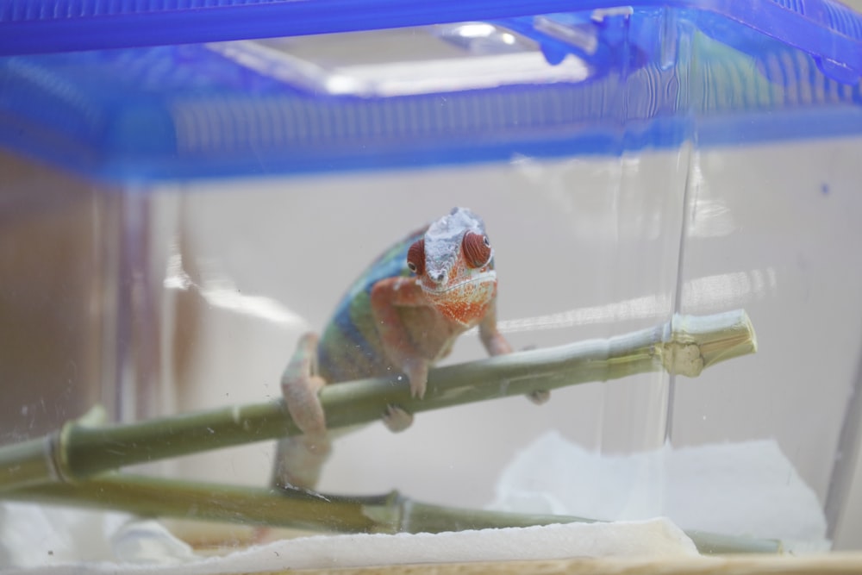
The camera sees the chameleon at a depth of 45.4 cm.
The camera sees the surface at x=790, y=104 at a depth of 43.9 cm.
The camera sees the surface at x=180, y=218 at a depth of 48.7 cm.
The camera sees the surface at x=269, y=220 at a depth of 48.8 cm.
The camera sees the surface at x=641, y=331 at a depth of 40.7 cm.
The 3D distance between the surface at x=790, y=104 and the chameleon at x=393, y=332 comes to 16.1 cm.
